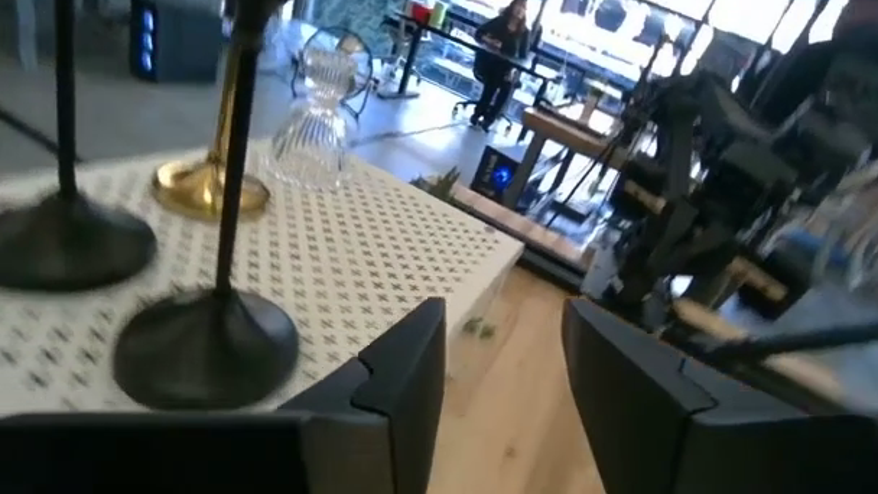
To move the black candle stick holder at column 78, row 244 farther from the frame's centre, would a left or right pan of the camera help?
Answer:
right
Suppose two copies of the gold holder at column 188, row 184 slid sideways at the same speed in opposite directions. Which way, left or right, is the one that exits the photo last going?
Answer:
right
